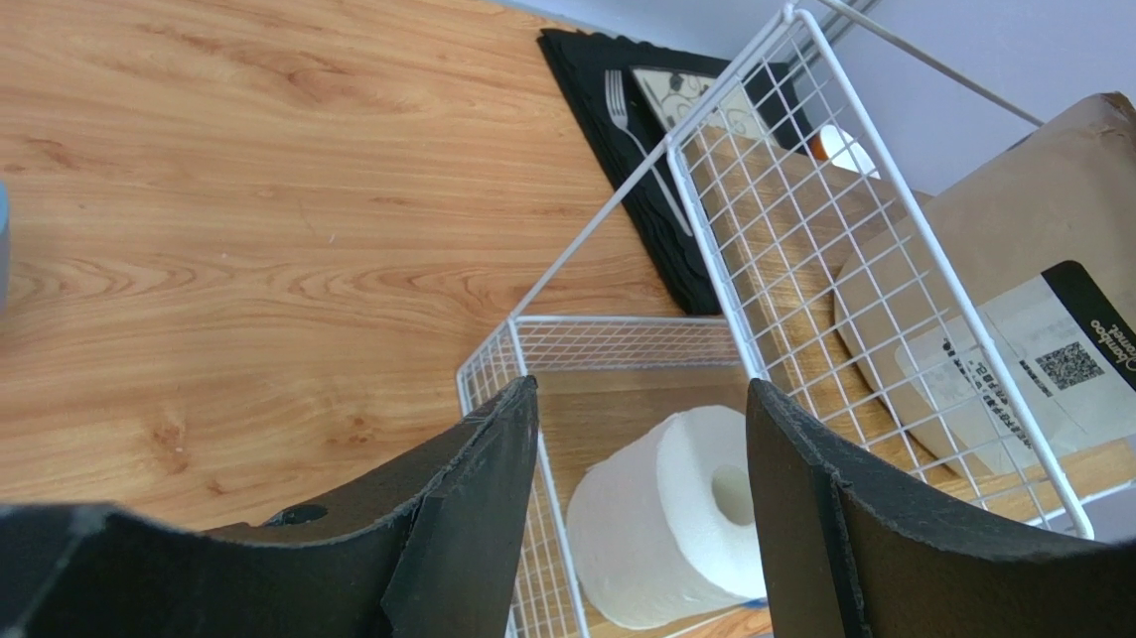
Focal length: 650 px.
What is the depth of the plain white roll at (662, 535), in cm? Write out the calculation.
True size ≈ 10.9 cm
Endpoints: (650, 432), (673, 620)
Size in the image = √((673 - 650)² + (620 - 432)²) = 189 px
Depth = focal length · true size / size in the image = 650 · 10.9 / 189 = 37.5 cm
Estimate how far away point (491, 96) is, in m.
0.590
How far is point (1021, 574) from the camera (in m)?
0.044
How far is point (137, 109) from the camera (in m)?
0.391
